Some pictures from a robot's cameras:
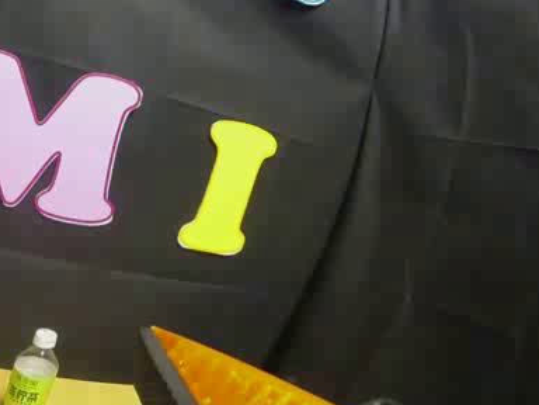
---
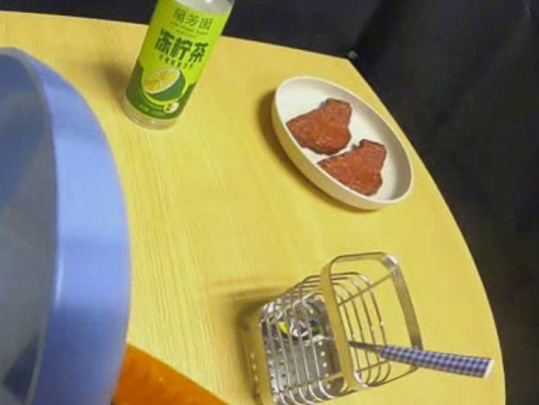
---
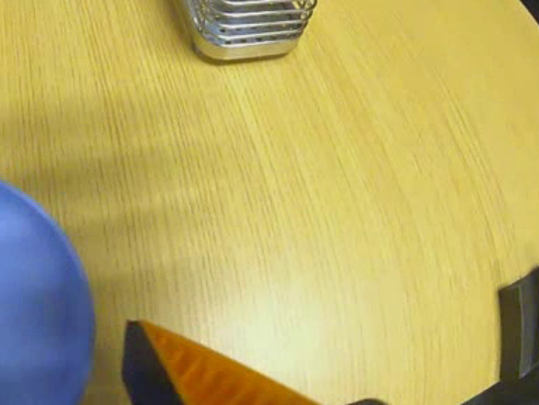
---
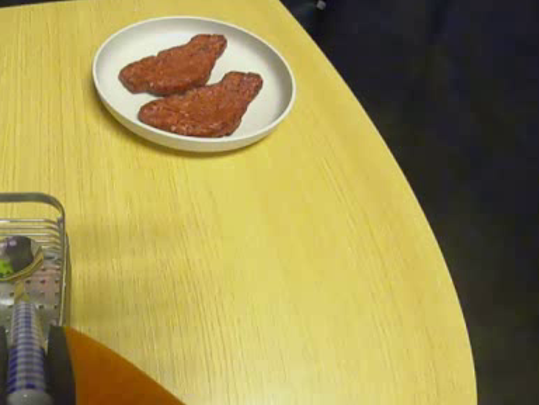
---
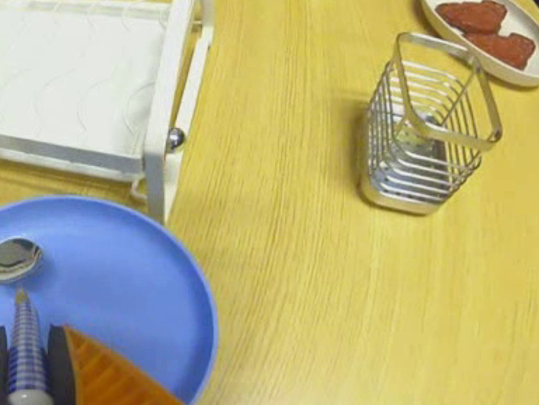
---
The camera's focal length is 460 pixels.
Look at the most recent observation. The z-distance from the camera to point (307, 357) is 28 cm.
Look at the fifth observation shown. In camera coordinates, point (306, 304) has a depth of 30 cm.
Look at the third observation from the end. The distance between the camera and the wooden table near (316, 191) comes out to 27 cm.
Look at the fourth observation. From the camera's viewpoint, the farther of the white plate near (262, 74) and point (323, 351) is the white plate near (262, 74).
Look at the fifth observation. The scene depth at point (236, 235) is 32 cm.
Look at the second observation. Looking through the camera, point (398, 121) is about 101 cm away.
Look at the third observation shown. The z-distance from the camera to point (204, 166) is 25 cm.
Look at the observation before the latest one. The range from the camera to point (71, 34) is 47 cm.
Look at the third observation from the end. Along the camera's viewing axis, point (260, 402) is 11 cm out.
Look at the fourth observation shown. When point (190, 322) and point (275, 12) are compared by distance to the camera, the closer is point (190, 322).
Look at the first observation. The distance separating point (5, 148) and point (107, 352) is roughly 53 cm.
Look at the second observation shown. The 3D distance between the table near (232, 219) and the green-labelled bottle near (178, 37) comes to 18 cm.
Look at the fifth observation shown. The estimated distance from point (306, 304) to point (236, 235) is 7 cm.
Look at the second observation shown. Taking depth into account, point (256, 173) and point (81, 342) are 39 cm apart.
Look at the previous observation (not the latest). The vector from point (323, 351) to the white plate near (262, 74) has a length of 31 cm.
